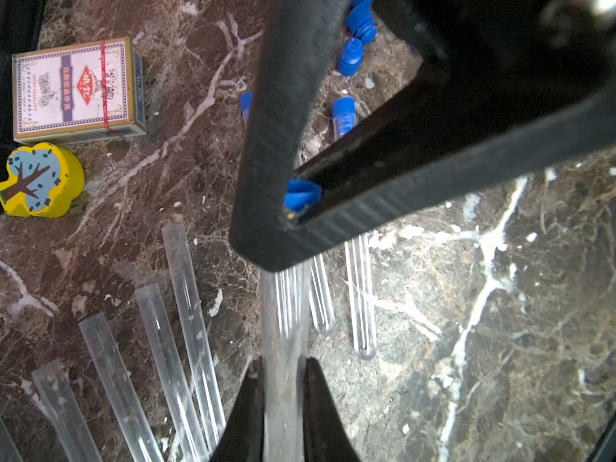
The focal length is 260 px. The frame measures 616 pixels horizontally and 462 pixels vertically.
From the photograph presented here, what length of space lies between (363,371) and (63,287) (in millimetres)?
223

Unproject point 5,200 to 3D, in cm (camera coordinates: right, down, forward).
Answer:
(-21.5, -2.0, 15.9)

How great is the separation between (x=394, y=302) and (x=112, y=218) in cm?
21.0

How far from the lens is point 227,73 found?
18.4 centimetres

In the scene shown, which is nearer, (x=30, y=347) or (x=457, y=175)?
(x=457, y=175)

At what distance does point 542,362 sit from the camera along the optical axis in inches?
7.41

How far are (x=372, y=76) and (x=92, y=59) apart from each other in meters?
0.198

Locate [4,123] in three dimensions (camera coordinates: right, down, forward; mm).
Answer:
(-222, -73, 162)

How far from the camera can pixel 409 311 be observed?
18.5 cm

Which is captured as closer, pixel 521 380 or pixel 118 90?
pixel 118 90

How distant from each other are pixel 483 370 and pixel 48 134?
0.331 metres

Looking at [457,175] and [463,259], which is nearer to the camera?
[457,175]

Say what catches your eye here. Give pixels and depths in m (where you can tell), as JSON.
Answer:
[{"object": "clear test tube", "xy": [281, 320]}, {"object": "tree", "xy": [39, 180], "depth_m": 0.161}]

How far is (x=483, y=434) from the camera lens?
0.185 m

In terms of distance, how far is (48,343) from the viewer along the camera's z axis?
171mm

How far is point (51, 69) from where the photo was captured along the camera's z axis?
160mm

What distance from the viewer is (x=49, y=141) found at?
0.548 feet

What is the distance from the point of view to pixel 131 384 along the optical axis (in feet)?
0.565
